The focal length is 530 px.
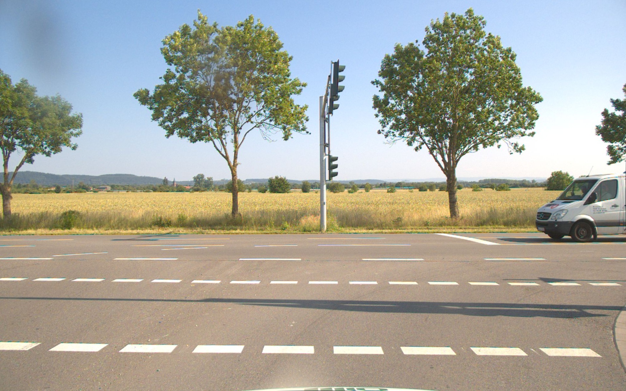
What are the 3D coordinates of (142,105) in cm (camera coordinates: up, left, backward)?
(478, 1014, -3042)

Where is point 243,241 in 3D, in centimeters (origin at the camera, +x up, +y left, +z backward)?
(-165, 262, -1833)

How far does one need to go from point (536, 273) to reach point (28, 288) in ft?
30.1

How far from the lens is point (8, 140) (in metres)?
36.6

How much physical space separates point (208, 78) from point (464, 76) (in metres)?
15.0

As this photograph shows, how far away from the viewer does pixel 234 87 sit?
30.5 m

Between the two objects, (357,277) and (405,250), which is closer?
(357,277)

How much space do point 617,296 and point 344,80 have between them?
506 inches

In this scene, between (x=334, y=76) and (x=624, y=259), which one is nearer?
(x=624, y=259)

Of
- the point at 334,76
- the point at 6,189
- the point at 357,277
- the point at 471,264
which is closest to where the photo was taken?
the point at 357,277

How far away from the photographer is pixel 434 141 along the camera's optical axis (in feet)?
112

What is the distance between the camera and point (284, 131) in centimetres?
3468

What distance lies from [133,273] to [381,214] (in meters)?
29.0

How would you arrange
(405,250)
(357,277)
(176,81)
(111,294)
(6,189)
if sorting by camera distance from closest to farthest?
(111,294) < (357,277) < (405,250) < (176,81) < (6,189)

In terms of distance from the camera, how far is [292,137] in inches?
1370

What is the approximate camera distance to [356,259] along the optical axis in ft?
41.4

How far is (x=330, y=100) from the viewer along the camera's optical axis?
72.3 ft

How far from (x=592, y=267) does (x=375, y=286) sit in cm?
549

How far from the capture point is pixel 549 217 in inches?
723

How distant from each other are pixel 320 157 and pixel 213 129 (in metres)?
10.4

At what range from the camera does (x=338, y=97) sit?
22133mm

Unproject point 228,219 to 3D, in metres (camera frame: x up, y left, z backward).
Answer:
(-1.62, 5.65, -33.32)

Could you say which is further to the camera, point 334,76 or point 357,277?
point 334,76
